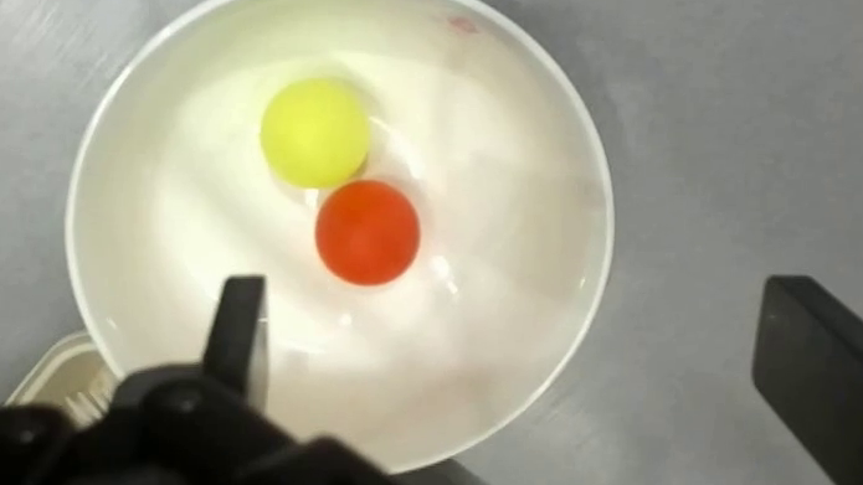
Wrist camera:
To fit around the yellow ball at (316, 134), the fingers should spread 4 centimetres.
Relative to the camera, the white bowl sits at a depth of 33 centimetres.
The width across the orange-red ball at (368, 231) works out to 4 centimetres.
